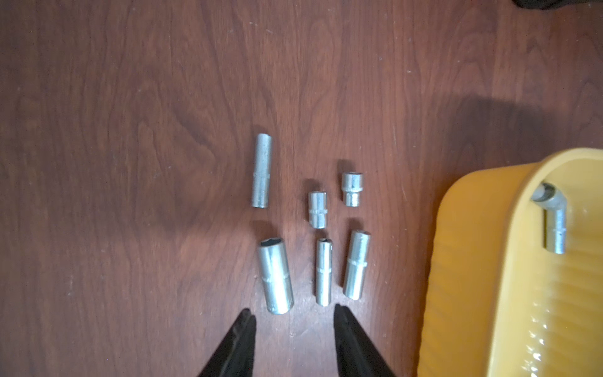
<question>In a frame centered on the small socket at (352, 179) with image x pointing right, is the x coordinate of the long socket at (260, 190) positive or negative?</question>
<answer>negative</answer>
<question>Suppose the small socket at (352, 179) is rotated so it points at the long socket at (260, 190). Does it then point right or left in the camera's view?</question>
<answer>left</answer>
